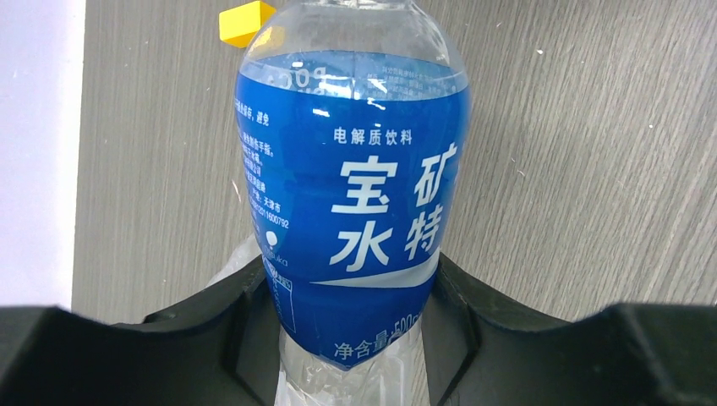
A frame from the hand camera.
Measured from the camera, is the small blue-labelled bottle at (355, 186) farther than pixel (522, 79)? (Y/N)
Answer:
N.
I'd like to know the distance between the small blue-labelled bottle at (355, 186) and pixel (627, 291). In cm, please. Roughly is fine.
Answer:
Around 23 cm.
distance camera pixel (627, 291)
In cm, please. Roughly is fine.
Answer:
Around 22 cm.
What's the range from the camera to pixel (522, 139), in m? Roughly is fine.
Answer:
Around 0.24 m.
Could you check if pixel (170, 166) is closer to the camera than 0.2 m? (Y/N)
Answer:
N.
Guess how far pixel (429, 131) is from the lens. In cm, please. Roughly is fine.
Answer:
Around 8 cm.
